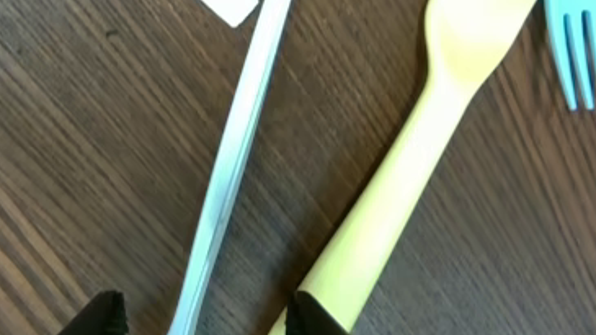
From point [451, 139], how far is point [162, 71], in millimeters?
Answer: Roughly 80 mm
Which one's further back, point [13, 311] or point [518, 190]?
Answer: Point [518, 190]
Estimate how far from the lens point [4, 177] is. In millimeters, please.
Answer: Roughly 121 mm
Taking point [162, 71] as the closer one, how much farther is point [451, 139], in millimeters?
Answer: Roughly 28 mm
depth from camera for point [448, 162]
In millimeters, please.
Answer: Roughly 153 mm
